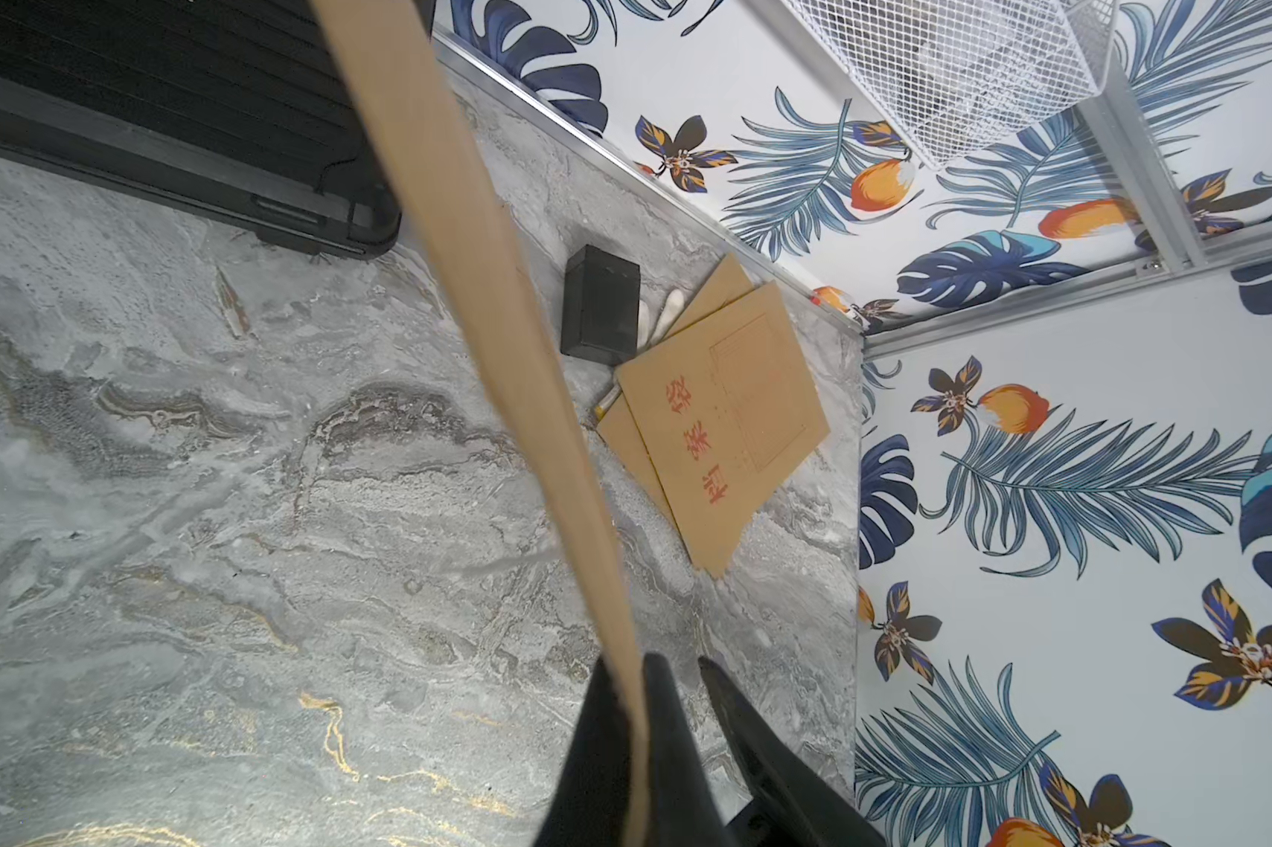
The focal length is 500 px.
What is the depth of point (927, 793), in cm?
67.4
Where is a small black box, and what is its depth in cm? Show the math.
Location: (604, 278)
Opposite edges: (596, 361), (605, 252)
Apparent size = √((605 − 596)² + (361 − 252)²) = 109 px
Real size ≈ 10.8 cm
Distance = focal length × real size / apparent size = 500 × 10.8 / 109 = 49.5 cm
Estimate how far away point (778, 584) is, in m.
0.662
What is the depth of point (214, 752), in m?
0.326
